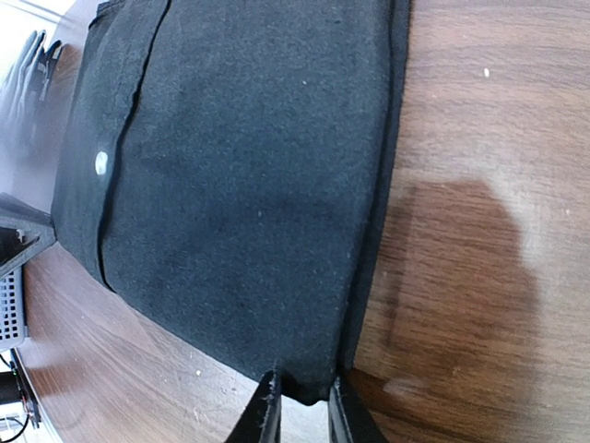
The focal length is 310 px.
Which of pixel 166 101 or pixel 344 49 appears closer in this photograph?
pixel 344 49

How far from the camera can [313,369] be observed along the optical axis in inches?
3.64

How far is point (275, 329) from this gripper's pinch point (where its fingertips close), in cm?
2.2

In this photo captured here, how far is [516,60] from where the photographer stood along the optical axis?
0.072 m

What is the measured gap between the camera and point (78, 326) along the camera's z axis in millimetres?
203

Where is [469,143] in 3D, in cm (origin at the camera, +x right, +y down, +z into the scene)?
(4.9, -2.2, 8.0)

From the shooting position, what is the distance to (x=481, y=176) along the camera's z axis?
0.254 ft

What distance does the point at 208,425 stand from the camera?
0.123 meters

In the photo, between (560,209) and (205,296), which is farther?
(205,296)

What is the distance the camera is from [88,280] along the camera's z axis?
192 mm

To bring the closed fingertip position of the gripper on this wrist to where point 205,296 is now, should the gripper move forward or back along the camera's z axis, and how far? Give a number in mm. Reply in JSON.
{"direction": "forward", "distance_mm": 24}

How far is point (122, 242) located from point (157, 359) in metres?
0.065

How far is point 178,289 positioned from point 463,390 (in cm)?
11.3

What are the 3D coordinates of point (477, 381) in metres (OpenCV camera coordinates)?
(0.052, 0.047, 0.072)

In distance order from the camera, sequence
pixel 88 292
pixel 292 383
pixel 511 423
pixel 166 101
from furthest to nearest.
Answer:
pixel 88 292 → pixel 166 101 → pixel 292 383 → pixel 511 423

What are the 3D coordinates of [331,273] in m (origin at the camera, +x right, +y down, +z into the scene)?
(0.009, 0.016, 0.092)

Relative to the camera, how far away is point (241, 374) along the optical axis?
0.109 metres

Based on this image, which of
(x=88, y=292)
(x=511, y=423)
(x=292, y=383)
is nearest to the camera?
(x=511, y=423)

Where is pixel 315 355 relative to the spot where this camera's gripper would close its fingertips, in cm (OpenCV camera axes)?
(0.3, -1.2, 0.0)

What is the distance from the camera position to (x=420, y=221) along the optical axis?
86 mm

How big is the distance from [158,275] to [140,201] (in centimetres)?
3.8

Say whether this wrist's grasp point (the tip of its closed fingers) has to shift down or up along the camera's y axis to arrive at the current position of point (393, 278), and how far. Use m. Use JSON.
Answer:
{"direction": "up", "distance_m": 0.037}

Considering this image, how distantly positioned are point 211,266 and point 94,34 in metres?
0.269

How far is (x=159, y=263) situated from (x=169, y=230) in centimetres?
1.7

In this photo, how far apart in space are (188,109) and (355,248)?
0.092 m

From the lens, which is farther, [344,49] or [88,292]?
[88,292]

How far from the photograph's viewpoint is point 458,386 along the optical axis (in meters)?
0.075
